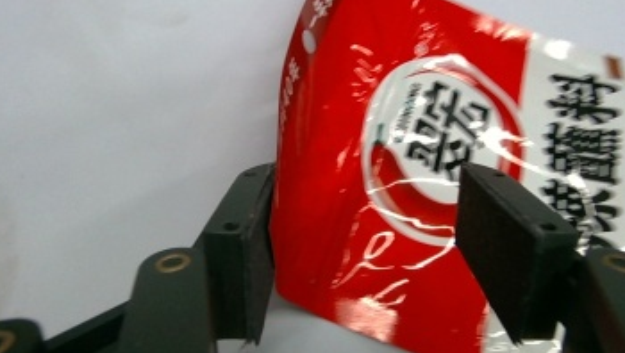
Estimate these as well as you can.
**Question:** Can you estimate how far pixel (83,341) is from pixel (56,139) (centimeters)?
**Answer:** Around 9.7 centimeters

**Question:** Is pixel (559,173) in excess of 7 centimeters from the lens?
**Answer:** Yes

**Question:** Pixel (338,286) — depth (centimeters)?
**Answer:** Around 11.4 centimeters

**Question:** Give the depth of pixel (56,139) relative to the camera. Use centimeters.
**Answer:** Around 13.4 centimeters

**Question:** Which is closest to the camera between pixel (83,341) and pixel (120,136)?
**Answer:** Pixel (83,341)

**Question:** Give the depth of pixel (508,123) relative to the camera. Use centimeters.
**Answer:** Around 15.1 centimeters

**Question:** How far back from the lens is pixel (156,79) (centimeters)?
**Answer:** Around 15.0 centimeters

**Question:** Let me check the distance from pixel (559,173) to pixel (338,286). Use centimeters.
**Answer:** Around 9.5 centimeters

